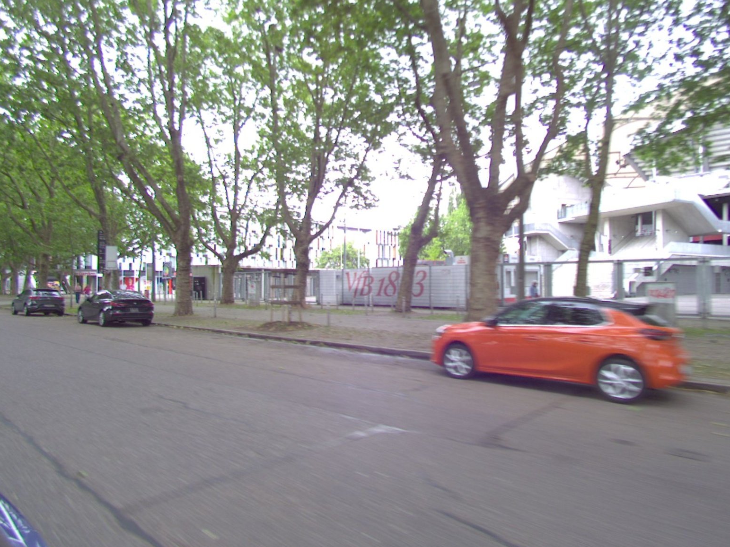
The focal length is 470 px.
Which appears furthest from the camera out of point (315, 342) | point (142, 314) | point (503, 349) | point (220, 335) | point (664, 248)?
point (664, 248)

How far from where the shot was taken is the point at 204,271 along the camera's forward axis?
152 feet

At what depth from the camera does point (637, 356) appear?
641 centimetres

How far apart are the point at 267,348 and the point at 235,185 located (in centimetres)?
2259

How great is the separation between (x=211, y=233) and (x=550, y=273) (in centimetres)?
2838

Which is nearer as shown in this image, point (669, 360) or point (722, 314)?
point (669, 360)

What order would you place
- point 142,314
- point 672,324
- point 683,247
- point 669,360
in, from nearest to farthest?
1. point 669,360
2. point 672,324
3. point 142,314
4. point 683,247

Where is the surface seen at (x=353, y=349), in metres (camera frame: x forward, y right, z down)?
(12.18, -0.30, 1.90)

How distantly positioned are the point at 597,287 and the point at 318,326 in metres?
41.8

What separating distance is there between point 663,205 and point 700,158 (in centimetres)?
3620

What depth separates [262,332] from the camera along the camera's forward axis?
15.9m

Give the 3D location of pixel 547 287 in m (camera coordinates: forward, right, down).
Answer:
(23.59, 9.21, 0.67)

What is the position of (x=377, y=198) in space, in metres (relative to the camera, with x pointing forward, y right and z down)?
(30.55, 0.79, -4.71)

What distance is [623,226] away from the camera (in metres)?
61.9

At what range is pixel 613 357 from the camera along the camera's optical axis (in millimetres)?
6549

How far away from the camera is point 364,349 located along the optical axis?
39.5 ft

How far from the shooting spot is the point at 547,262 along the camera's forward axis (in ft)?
77.6

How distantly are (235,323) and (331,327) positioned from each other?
4736 mm

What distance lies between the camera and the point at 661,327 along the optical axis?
20.6 feet

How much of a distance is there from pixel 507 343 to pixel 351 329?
9.05 meters

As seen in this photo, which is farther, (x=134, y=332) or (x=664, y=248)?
(x=664, y=248)

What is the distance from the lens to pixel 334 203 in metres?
33.6

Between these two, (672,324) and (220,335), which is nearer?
(672,324)
